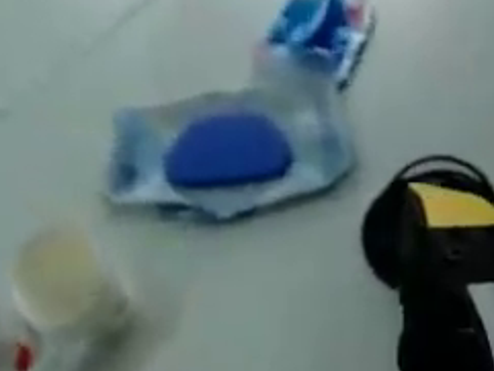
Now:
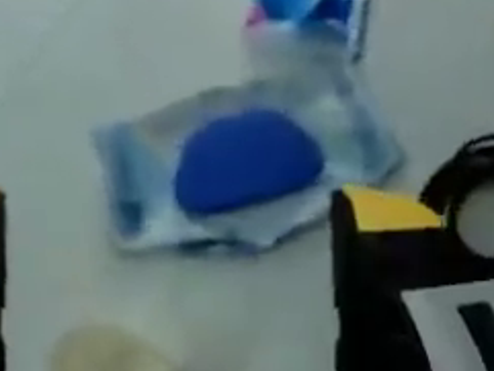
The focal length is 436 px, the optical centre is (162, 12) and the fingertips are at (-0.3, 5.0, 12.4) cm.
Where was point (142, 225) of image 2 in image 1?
[132, 186]
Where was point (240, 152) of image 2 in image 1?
[223, 143]
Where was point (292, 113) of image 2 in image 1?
[273, 119]
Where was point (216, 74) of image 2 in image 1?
[222, 86]
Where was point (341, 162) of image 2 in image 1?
[307, 163]
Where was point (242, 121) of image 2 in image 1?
[230, 120]
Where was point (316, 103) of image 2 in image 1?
[297, 114]
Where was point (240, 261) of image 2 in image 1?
[204, 226]
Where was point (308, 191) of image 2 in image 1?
[276, 181]
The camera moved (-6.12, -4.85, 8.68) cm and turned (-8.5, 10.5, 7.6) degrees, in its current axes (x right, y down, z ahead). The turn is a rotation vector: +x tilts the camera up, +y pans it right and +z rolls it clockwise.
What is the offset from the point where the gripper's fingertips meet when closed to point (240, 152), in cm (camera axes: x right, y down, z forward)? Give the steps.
Match in image 1: (223, 143)
Lens distortion: small
With the camera's turn undone = (223, 143) rotated by (8.5, -10.5, -7.6) degrees = (154, 70)
Shift in x = 154 - 240 = -86 px
Pixels from centre = 154 - 162 = -8 px
Depth = (focal length × move right - pixels from centre × move ahead) / shift = (436 × (-6.12) - (-8) × 8.68) / (-86) = (-2668.32 - (-69.44)) / (-86) = -2598.88 / (-86) = 30.2 cm
Right of the camera ≈ 5.7 cm
Down from the camera ≈ 10.2 cm
Offset = (right, down, depth) - fingertips = (5.7, 10.2, 30.2) - (-0.3, 5.0, 12.4) = (6.0, 5.2, 17.8) cm
Would closing now pinch that exact spot? no
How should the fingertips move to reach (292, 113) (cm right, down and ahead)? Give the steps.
Match in image 1: (273, 119)
Lens distortion: small
With the camera's turn undone = (273, 119) rotated by (8.5, -10.5, -7.6) degrees = (198, 41)
Shift in x = 198 - 292 = -94 px
Pixels from centre = 198 - 162 = 36 px
Depth = (focal length × move right - pixels from centre × move ahead) / shift = (436 × (-6.12) - 36 × 8.68) / (-94) = (-2668.32 - 312.48) / (-94) = -2980.8 / (-94) = 31.7 cm
Right of the camera ≈ 9.9 cm
Down from the camera ≈ 7.7 cm
Offset = (right, down, depth) - fingertips = (9.9, 7.7, 31.7) - (-0.3, 5.0, 12.4) = (10.2, 2.7, 19.3) cm
Would closing now pinch that exact spot? no
